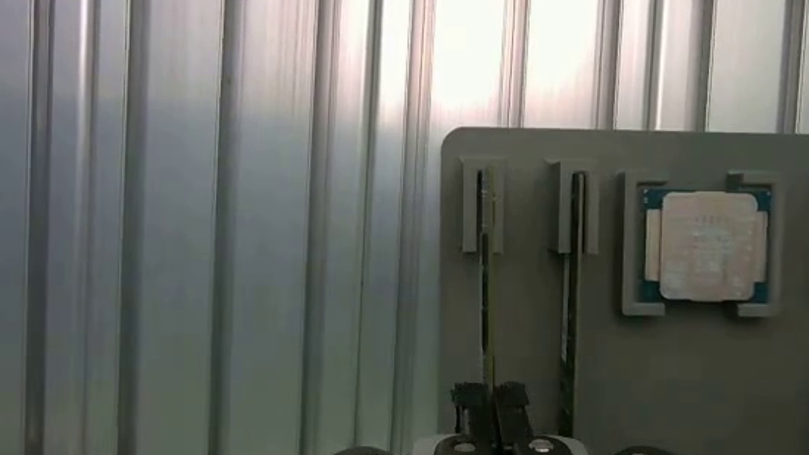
Q: How far should the jaws open to grab the square silver processor at 706,237?
A: 0.048 m
